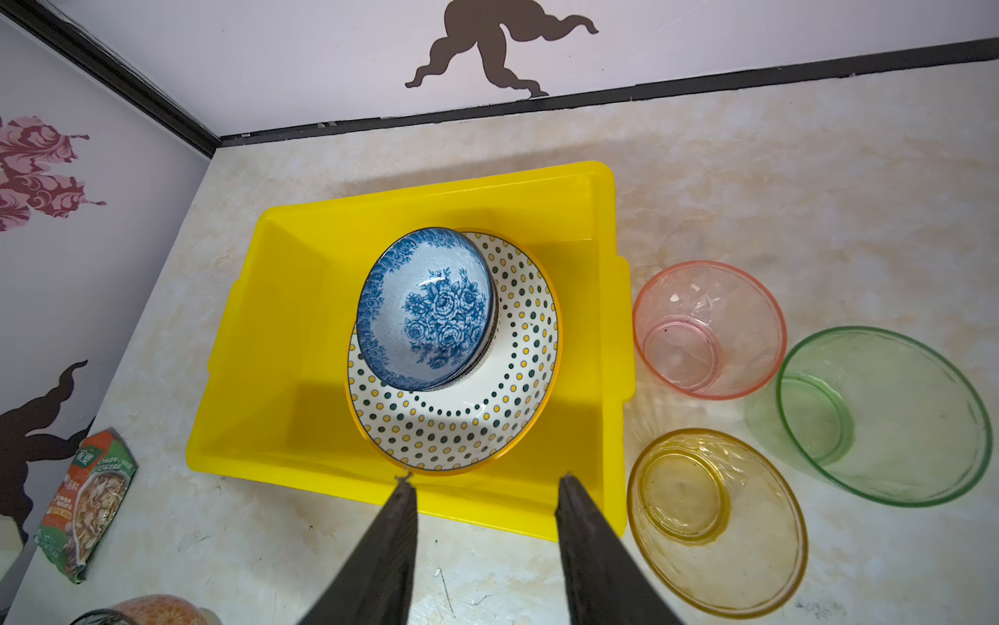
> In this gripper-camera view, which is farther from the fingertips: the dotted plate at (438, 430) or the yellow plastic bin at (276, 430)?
The yellow plastic bin.
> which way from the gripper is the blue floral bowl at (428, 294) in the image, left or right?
Left.
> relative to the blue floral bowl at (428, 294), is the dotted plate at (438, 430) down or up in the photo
Down.
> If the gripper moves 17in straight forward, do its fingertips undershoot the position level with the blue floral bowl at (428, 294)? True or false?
False.
